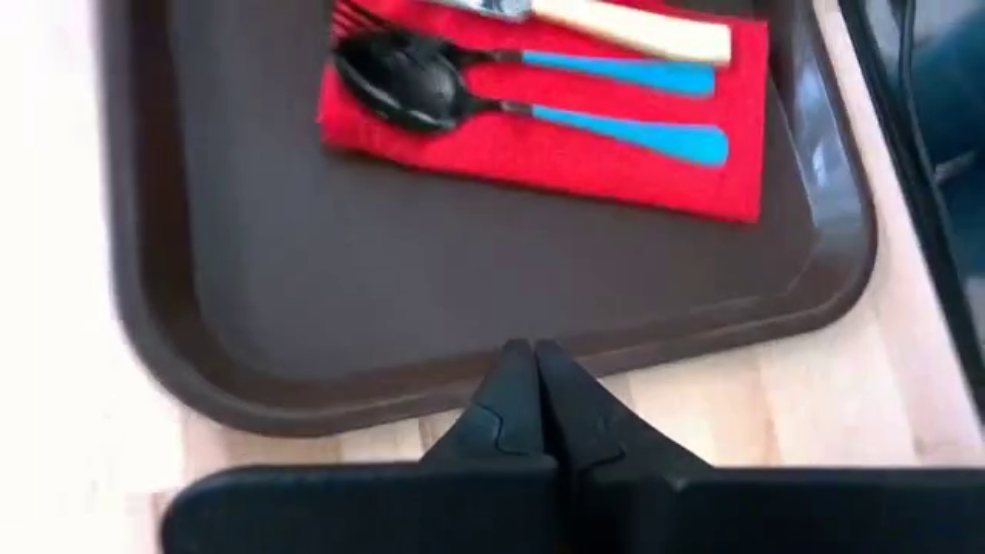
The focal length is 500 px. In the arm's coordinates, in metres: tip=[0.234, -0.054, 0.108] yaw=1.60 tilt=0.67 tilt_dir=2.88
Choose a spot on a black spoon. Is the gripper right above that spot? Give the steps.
Black spoon: at (404, 80)
Spot straight below the gripper: (459, 399)
Offset right in the picture ≈ -0.032 m
Offset up in the picture ≈ 0.140 m
Picture right, in the arm's axes = (cos(yaw), sin(yaw)) = (cos(1.60), sin(1.60)) = (-0.029, 1.000)
Picture up, in the arm's axes = (-sin(yaw), cos(yaw)) = (-1.000, -0.029)
Move = offset right × picture right + offset up × picture up = -0.032 × (-0.029, 1.000) + 0.140 × (-1.000, -0.029) = (-0.139, -0.036) m
Goal = tip + move = (0.234, -0.054) + (-0.139, -0.036) = (0.095, -0.090) m
Distance to move = √((-0.139)² + (-0.036)²) = 0.144 m
Lined up (within 0.02 m)? 0.144 ≥ 0.02, so no
